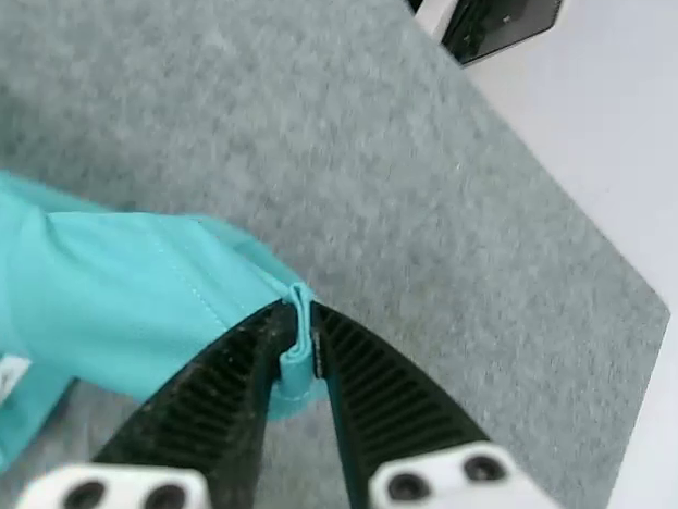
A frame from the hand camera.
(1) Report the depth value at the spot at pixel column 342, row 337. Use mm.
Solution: 120 millimeters
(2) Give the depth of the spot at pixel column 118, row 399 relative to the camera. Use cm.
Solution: 23.4 centimeters
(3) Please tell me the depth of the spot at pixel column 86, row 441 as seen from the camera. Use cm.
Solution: 22.9 centimeters
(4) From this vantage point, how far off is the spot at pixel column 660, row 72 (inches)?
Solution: 25.5 inches
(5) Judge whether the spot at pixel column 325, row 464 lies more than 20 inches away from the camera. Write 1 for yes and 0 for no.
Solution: 0
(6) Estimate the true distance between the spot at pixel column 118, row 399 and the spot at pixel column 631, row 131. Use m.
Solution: 0.662 meters
